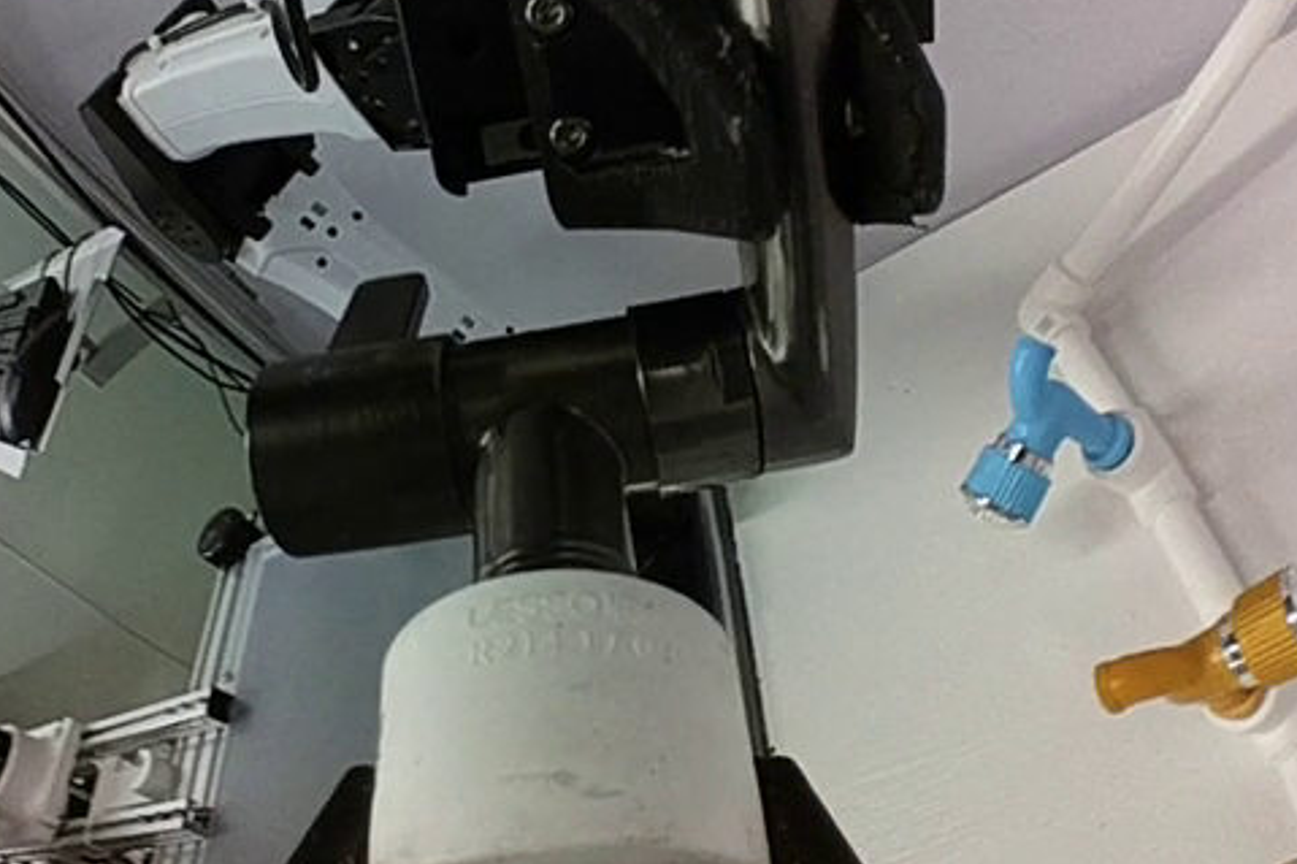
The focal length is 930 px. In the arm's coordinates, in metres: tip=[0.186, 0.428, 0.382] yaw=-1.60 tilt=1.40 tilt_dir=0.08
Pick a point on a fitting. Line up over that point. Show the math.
Fitting: pixel (1005, 488)
Spot straight below the gripper: (593, 796)
Error right in the image ≈ 0.056 m
Error up in the image ≈ 0.213 m
Image right, in the arm's axes = (cos(yaw), sin(yaw)) = (cos(-1.60), sin(-1.60)) = (-0.029, -1.000)
Image up, in the arm's axes = (-sin(yaw), cos(yaw)) = (1.000, -0.029)
Move = error right · image right + error up · image up = 0.056 · (-0.029, -1.000) + 0.213 · (1.000, -0.029) = (0.211, -0.062) m
Goal = tip + move = (0.186, 0.428) + (0.211, -0.062) = (0.397, 0.366) m
Distance to move = √(0.211² + (-0.062)²) = 0.220 m
Lined up before the move (within 0.02 m)? 0.220 ≥ 0.02, so no
